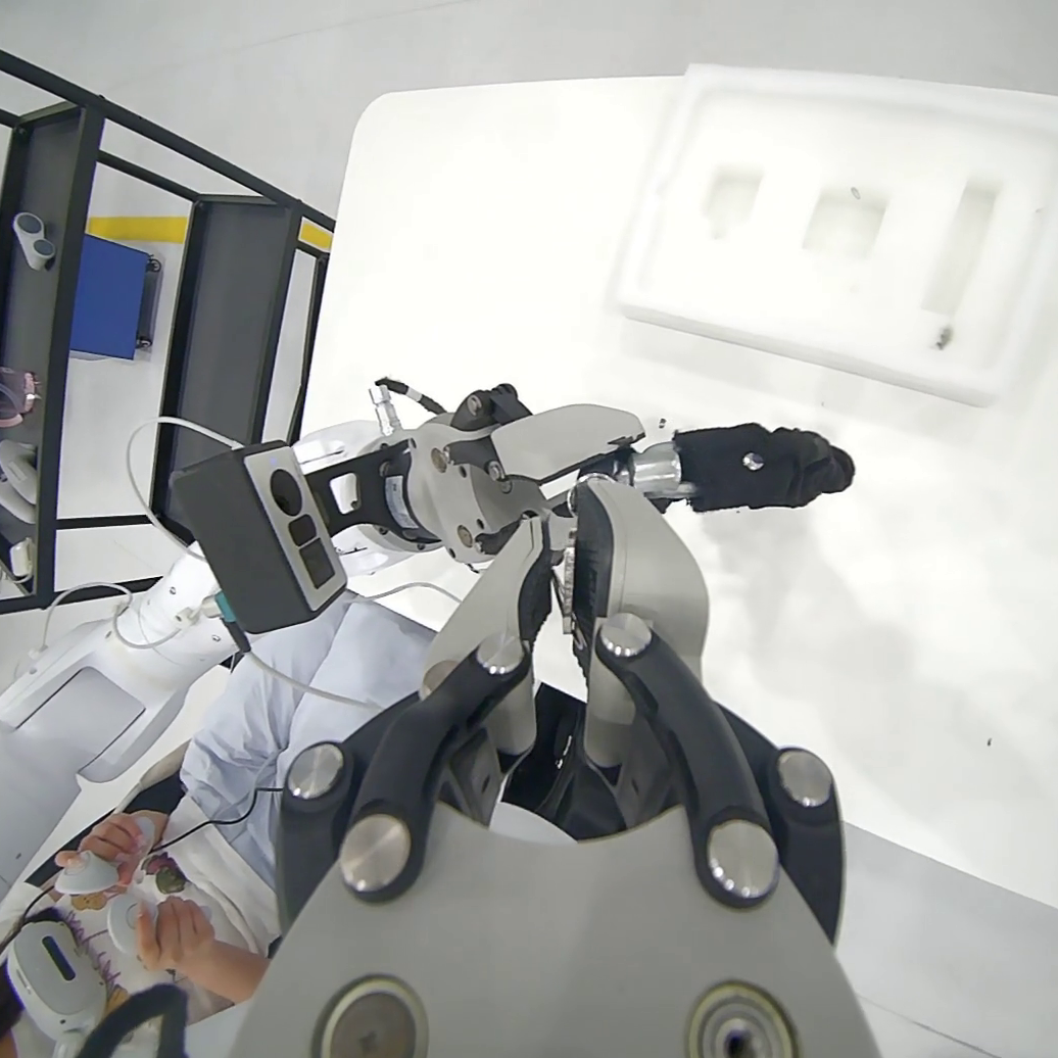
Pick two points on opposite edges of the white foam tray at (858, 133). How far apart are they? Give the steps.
Actual size ≈ 31.3 cm
Edge pixels: (655, 159), (1055, 261)
Size in the image = √((1055 − 655)² + (261 − 159)²) = 413 px
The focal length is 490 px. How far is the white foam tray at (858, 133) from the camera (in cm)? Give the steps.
Depth = focal length × actual size ÷ size in the image = 490 × 31.3 ÷ 413 = 37.1 cm
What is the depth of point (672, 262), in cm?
41.0
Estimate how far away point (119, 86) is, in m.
2.135
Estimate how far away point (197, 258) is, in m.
1.079
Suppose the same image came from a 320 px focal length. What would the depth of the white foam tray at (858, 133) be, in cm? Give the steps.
Depth = focal length × actual size ÷ size in the image = 320 × 31.3 ÷ 413 = 24.3 cm
